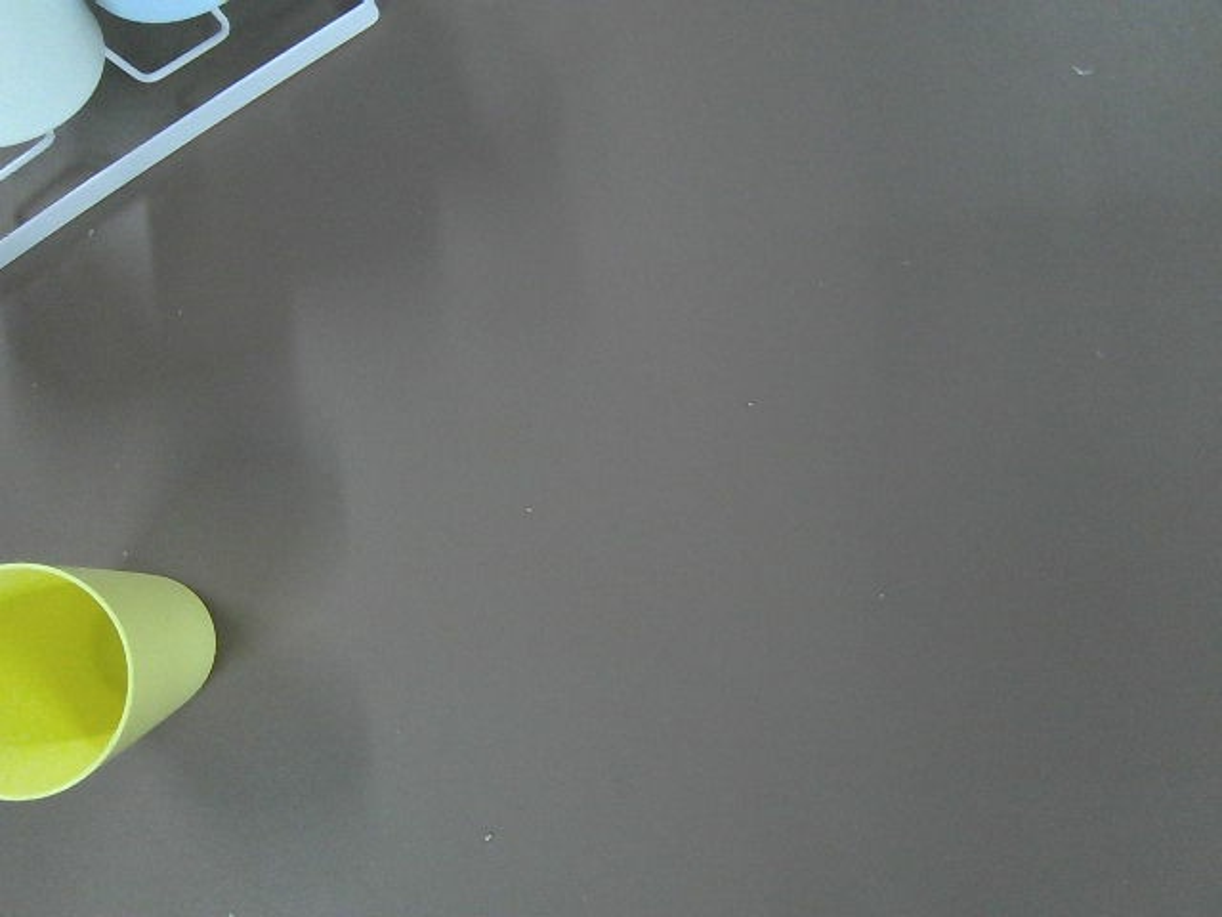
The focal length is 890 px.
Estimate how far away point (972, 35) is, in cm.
37.1
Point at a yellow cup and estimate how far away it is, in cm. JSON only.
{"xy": [79, 681], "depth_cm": 34.4}
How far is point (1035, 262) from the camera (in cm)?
36.5
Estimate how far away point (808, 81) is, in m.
0.37
